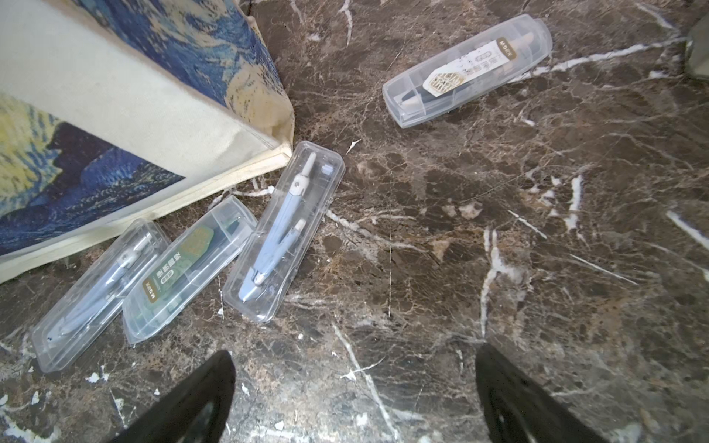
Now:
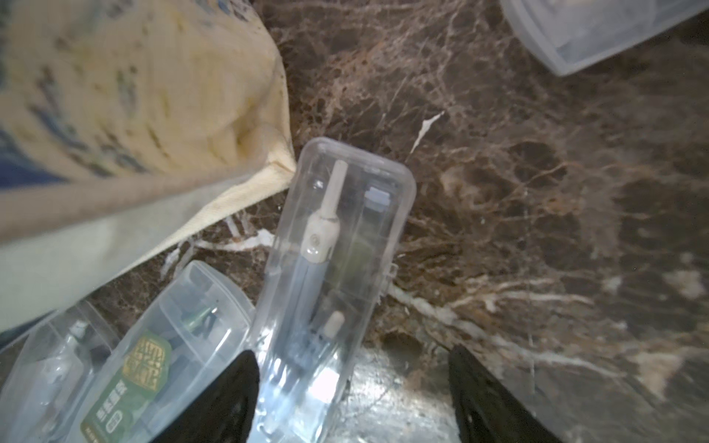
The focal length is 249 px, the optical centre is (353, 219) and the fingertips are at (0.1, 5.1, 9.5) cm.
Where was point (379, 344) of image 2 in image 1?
[321, 242]
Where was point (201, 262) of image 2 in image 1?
[235, 197]
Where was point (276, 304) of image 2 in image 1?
[272, 217]
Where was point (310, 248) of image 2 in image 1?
[294, 188]
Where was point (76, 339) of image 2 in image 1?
[146, 241]
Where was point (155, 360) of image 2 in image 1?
[202, 239]
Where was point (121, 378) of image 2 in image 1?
[178, 251]
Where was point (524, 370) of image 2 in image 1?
[387, 251]
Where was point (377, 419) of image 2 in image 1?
[315, 281]
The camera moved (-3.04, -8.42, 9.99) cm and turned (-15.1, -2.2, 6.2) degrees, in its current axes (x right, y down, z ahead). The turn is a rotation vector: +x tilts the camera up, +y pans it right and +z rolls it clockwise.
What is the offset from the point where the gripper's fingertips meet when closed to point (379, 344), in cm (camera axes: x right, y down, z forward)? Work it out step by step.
Same point in image 1: (321, 242)
Lens distortion: small
Corrected for the turn = (321, 242) rotated by (15.1, 2.2, -6.2) degrees = (330, 179)
Parallax in y = 179 - 344 = -165 px
Pixels from centre = 179 - 219 = -40 px
Depth = (focal length * move down - pixels from centre * move ahead) / parallax = (249 * (-8.42) - (-40) * 9.99) / (-165) = (-2096.58 - (-399.6)) / (-165) = -1696.98 / (-165) = 10.3 cm
Right of the camera ~ 1.1 cm
Down from the camera ~ 4.8 cm
Offset = (right, down, depth) - fingertips = (1.1, 4.8, 10.3) - (0.1, 5.1, 9.5) = (1.0, -0.3, 0.8) cm
Would closing now pinch that exact spot? maybe
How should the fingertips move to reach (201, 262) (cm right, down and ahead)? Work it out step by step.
Same point in image 1: (235, 197)
Lens distortion: small
Corrected for the turn = (235, 197) rotated by (15.1, 2.2, -6.2) degrees = (235, 142)
Parallax in y = 142 - 262 = -120 px
Pixels from centre = 142 - 219 = -77 px
Depth = (focal length * move down - pixels from centre * move ahead) / parallax = (249 * (-8.42) - (-77) * 9.99) / (-120) = (-2096.58 - (-769.23)) / (-120) = -1327.35 / (-120) = 11.1 cm
Right of the camera = (x - centre x) * depth / focal length = (201 - 353) * 11.1 / 249 = -6.8 cm
Down from the camera = (y - centre y) * depth / focal length = (262 - 219) * 11.1 / 249 = 1.9 cm
Offset = (right, down, depth) - fingertips = (-6.8, 1.9, 11.1) - (0.1, 5.1, 9.5) = (-6.9, -3.2, 1.6) cm
Would closing now pinch that exact spot? no
